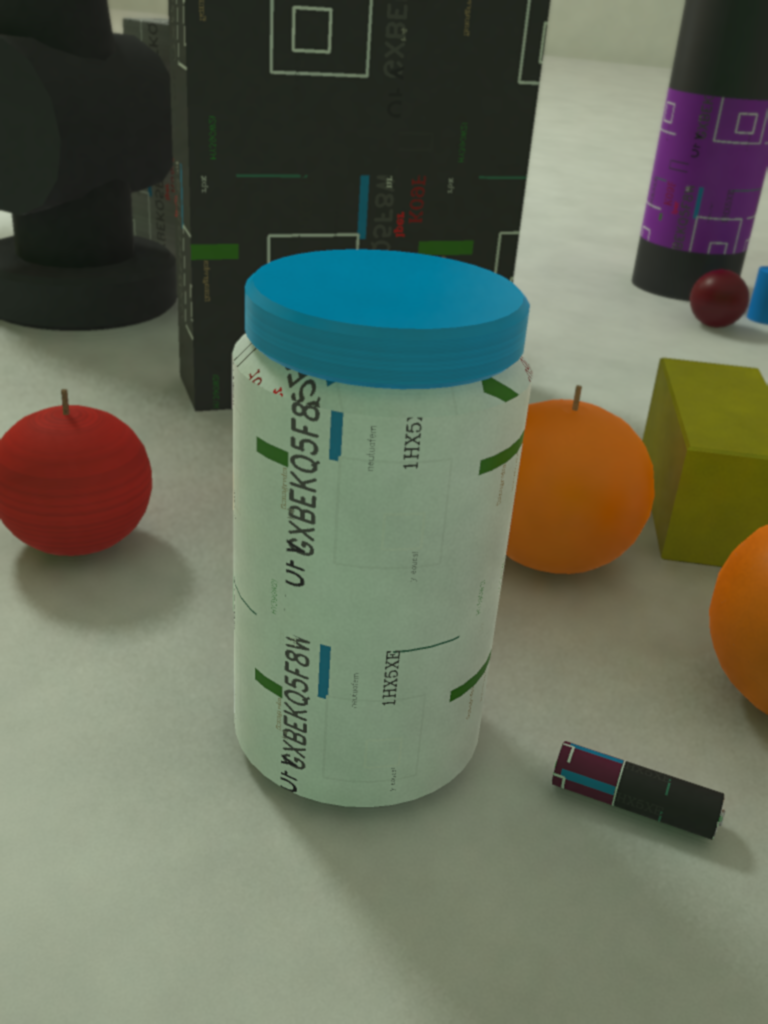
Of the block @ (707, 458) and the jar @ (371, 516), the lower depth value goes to the jar.
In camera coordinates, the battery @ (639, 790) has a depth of 299 millimetres.
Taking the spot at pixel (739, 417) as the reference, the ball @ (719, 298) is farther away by 279 millimetres.
